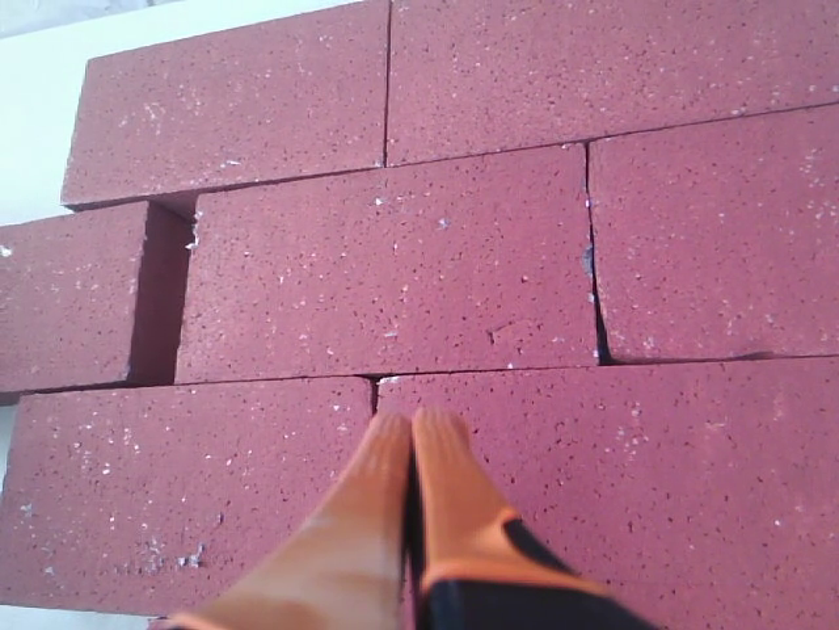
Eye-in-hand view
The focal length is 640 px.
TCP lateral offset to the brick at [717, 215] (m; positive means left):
-0.144
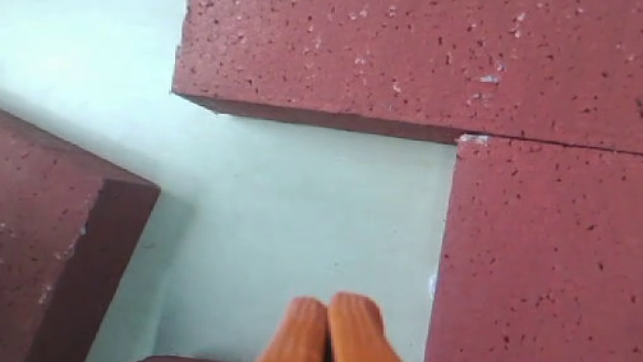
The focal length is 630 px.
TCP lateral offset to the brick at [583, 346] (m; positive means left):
-0.090
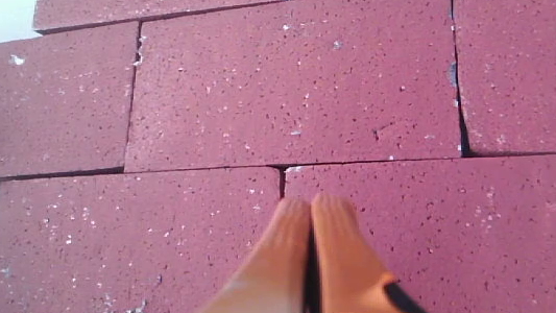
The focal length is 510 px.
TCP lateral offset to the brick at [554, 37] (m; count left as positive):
-0.144
